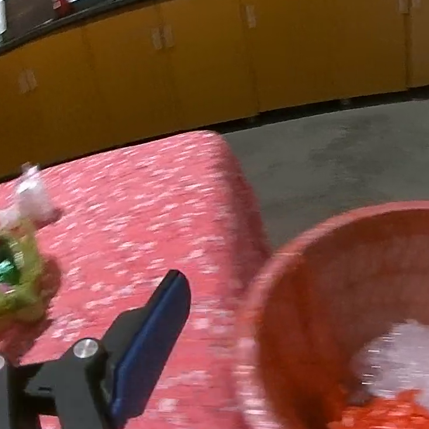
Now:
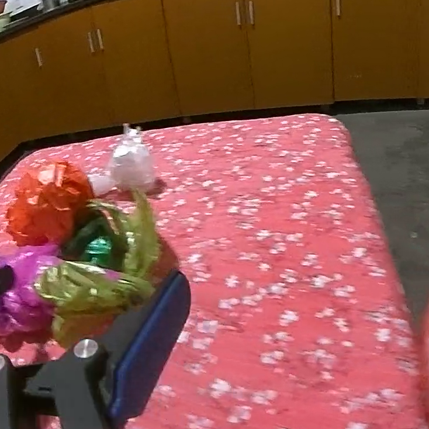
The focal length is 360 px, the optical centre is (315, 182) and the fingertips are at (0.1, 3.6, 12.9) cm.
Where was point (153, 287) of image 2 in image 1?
[37, 296]
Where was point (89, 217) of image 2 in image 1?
out of view
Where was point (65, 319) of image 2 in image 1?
out of view
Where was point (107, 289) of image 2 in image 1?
[0, 297]
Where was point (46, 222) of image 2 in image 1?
out of view
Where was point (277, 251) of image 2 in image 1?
[134, 258]
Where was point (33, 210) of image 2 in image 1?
out of view
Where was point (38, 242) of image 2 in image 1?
out of view
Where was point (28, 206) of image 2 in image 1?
out of view
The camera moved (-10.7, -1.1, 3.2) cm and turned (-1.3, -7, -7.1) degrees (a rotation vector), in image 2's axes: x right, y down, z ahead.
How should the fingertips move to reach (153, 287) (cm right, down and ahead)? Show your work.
Same point in image 1: (37, 296)
Lens distortion: too large to triangulate
Depth ≈ 22.2 cm
Right of the camera ≈ -11.2 cm
Down from the camera ≈ 7.2 cm
From the fingertips = (right, down, depth) - fingertips = (-11.2, 7.2, 22.2) - (0.1, 3.6, 12.9) = (-11.3, 3.6, 9.3) cm
Between the fingers? no
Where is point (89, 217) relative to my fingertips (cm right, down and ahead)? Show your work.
Same point in image 1: out of view, so can't triangulate
Depth ≈ 26.0 cm
Right of the camera ≈ -19.2 cm
Down from the camera ≈ 3.0 cm
From the fingertips = (right, down, depth) - fingertips = (-19.2, 3.0, 26.0) - (0.1, 3.6, 12.9) = (-19.3, -0.6, 13.1) cm
Between the fingers? no
